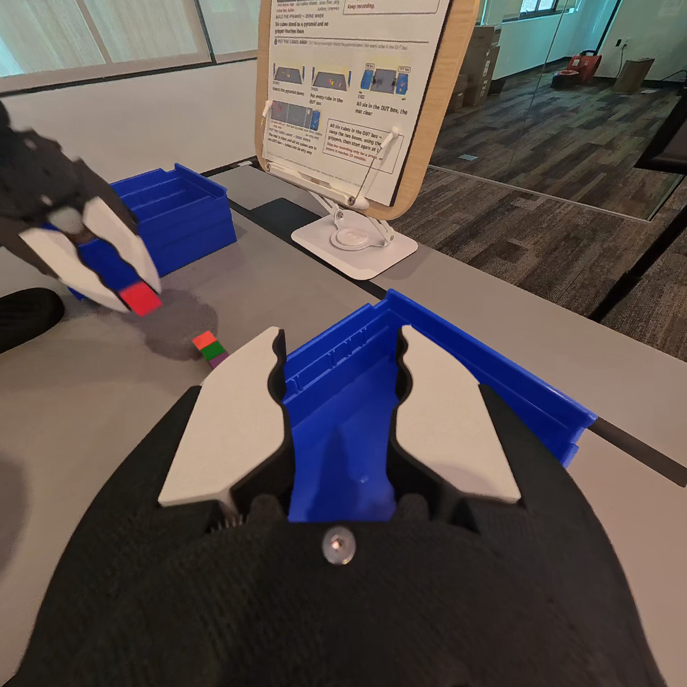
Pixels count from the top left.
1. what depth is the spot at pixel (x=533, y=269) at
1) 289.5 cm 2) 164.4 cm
2
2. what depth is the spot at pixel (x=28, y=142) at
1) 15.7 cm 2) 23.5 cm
2
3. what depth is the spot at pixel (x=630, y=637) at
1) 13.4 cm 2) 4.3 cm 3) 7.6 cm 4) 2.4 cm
2
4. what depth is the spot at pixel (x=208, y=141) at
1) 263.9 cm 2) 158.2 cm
1
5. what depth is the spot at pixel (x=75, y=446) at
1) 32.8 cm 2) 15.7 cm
1
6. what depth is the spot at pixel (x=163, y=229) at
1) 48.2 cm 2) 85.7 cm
1
